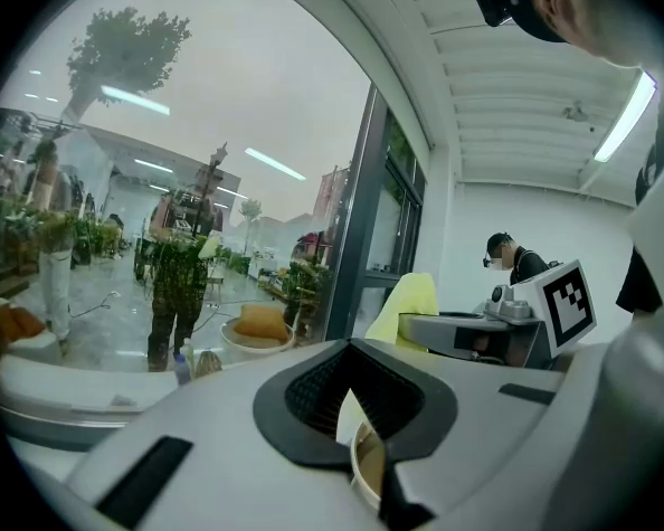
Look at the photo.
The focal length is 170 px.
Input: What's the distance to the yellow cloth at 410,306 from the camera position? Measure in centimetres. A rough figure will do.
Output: 16 centimetres.
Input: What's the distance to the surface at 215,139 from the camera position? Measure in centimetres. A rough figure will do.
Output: 44 centimetres.
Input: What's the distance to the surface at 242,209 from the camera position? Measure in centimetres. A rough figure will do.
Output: 58 centimetres.
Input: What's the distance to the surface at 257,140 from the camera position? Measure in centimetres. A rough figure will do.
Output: 54 centimetres.
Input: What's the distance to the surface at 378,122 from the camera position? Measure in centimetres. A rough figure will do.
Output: 82 centimetres.
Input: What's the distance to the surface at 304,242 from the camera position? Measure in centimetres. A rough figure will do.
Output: 77 centimetres.
